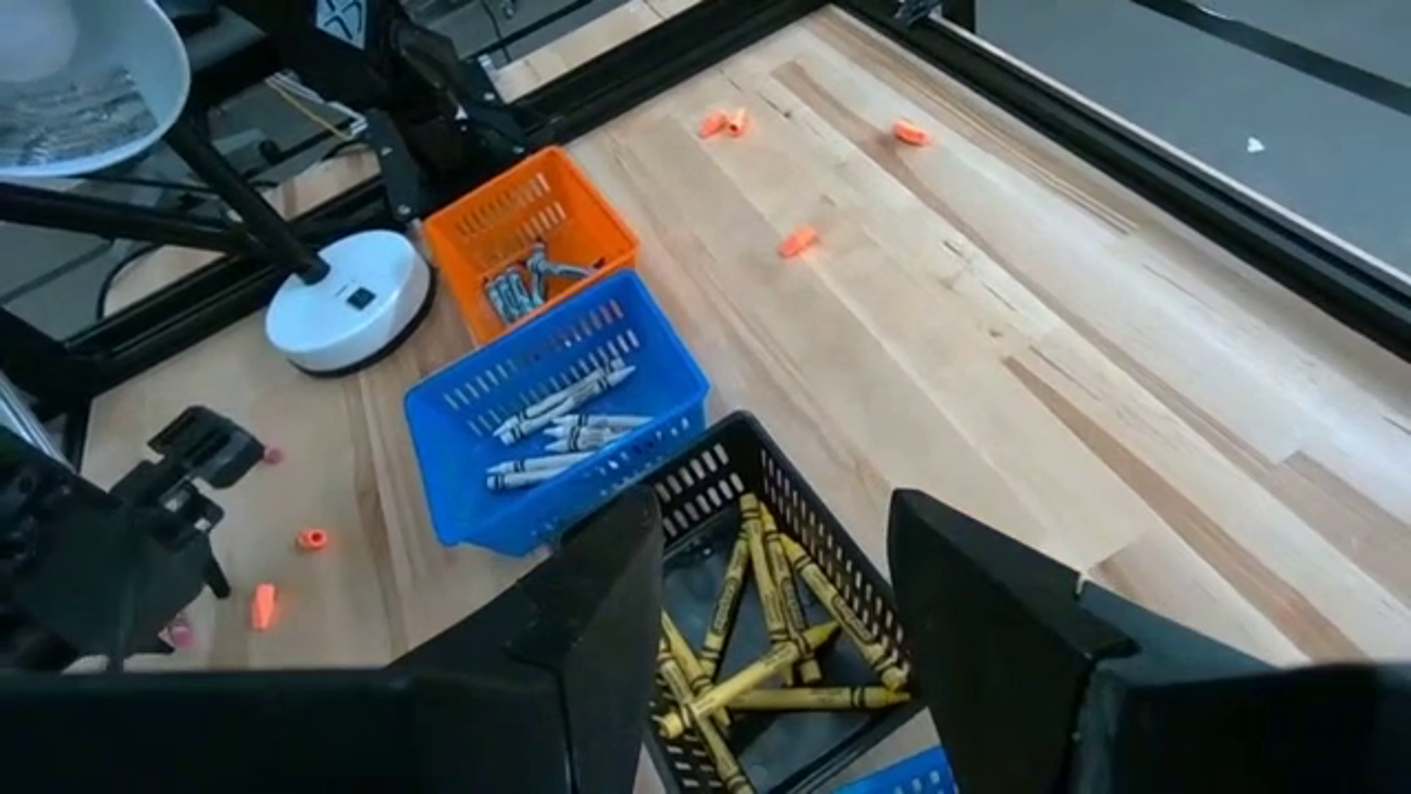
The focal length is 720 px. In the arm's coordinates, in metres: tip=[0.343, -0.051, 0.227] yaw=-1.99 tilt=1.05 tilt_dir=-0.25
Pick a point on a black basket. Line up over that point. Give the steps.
Black basket: at (796, 748)
Where the gripper would land: (895, 759)
Offset right in the image ≈ -0.043 m
Offset up in the image ≈ 0.016 m
Image right, in the arm's axes = (cos(yaw), sin(yaw)) = (cos(-1.99), sin(-1.99)) = (-0.407, -0.913)
Image up, in the arm's axes = (-sin(yaw), cos(yaw)) = (0.913, -0.407)
Move = offset right × image right + offset up × image up = -0.043 × (-0.407, -0.913) + 0.016 × (0.913, -0.407) = (0.032, 0.033) m
New position = tip + move = (0.343, -0.051) + (0.032, 0.033) = (0.375, -0.018) m
Length of the move = √(0.032² + 0.033²) = 0.046 m
Lined up to begin with (within 0.02 m)? 0.046 ≥ 0.02, so no
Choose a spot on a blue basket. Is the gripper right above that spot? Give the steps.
Blue basket: at (605, 327)
Where the gripper would land: (895, 759)
Offset right in the image ≈ -0.138 m
Offset up in the image ≈ 0.248 m
Image right, in the arm's axes = (cos(yaw), sin(yaw)) = (cos(-1.99), sin(-1.99)) = (-0.407, -0.913)
Image up, in the arm's axes = (-sin(yaw), cos(yaw)) = (0.913, -0.407)
Move = offset right × image right + offset up × image up = -0.138 × (-0.407, -0.913) + 0.248 × (0.913, -0.407) = (0.283, 0.025) m
New position = tip + move = (0.343, -0.051) + (0.283, 0.025) = (0.626, -0.026) m
Length of the move = √(0.283² + 0.025²) = 0.284 m
Lined up (within 0.02 m)? 0.284 ≥ 0.02, so no
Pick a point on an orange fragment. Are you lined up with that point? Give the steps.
Orange fragment: at (801, 239)
Where the gripper would land: (895, 759)
Offset right in the image ≈ -0.018 m
Offset up in the image ≈ 0.325 m
Image right, in the arm's axes = (cos(yaw), sin(yaw)) = (cos(-1.99), sin(-1.99)) = (-0.407, -0.913)
Image up, in the arm's axes = (-sin(yaw), cos(yaw)) = (0.913, -0.407)
Move = offset right × image right + offset up × image up = -0.018 × (-0.407, -0.913) + 0.325 × (0.913, -0.407) = (0.304, -0.116) m
New position = tip + move = (0.343, -0.051) + (0.304, -0.116) = (0.647, -0.167) m
Length of the move = √(0.304² + (-0.116)²) = 0.325 m
Lined up (within 0.02 m)? 0.325 ≥ 0.02, so no
